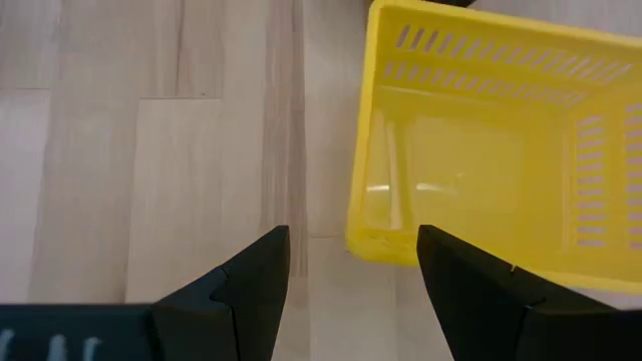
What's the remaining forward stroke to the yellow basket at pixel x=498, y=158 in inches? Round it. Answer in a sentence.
Ignoring sideways offset, the yellow basket is ahead of the fingertips along the approach axis by 4 inches.

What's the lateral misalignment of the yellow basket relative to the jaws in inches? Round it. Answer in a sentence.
For the fingers to line up with the yellow basket, the hand should shift 4 inches right.

